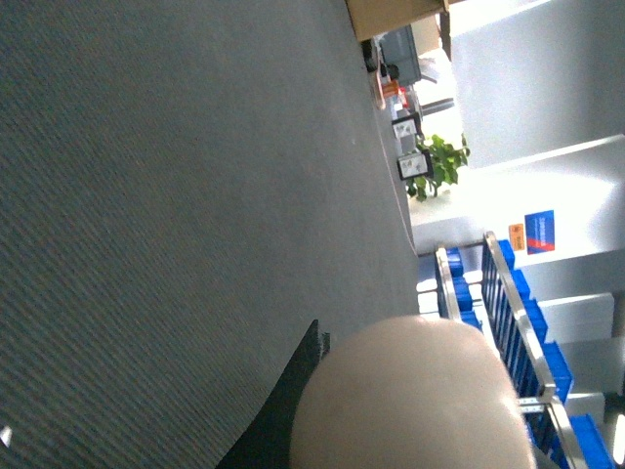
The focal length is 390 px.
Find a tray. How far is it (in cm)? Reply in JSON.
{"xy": [410, 401], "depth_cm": 6.8}
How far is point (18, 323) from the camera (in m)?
0.11
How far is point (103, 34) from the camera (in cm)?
15.6
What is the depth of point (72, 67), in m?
0.14
